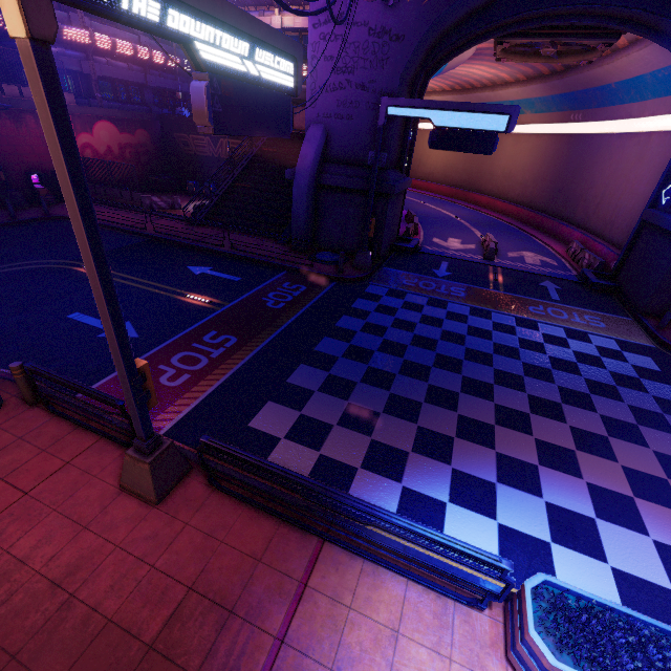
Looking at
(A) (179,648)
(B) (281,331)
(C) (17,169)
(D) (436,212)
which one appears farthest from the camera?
(D) (436,212)

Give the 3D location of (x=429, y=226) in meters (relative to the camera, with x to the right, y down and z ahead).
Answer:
(7.91, -9.15, 28.30)

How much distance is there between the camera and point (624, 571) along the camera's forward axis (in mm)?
5715

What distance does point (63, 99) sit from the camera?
3.33 meters

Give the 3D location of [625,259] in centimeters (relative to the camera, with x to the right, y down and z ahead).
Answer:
(1613, -423, 1867)

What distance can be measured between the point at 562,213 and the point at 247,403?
104 ft

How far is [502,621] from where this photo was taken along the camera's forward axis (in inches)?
189

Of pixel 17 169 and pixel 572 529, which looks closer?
pixel 572 529

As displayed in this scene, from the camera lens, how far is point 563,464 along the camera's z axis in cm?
759

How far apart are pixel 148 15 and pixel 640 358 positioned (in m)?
16.2

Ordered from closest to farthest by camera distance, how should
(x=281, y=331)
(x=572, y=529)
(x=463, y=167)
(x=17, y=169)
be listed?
(x=572, y=529) → (x=281, y=331) → (x=17, y=169) → (x=463, y=167)

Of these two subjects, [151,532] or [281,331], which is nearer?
[151,532]

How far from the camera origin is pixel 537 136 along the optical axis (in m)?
32.2

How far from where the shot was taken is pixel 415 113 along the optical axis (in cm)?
1363

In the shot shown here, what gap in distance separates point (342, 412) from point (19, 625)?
6.16m

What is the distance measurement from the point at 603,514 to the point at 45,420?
38.1ft

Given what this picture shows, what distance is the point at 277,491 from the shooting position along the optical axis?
6.23m

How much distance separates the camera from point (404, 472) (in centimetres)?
705

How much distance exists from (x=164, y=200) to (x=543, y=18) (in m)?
24.3

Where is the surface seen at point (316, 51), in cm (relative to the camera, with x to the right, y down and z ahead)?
(-91, -1327, 1570)

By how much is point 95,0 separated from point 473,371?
35.3 feet

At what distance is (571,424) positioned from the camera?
28.8 feet

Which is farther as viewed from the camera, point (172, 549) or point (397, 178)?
point (397, 178)
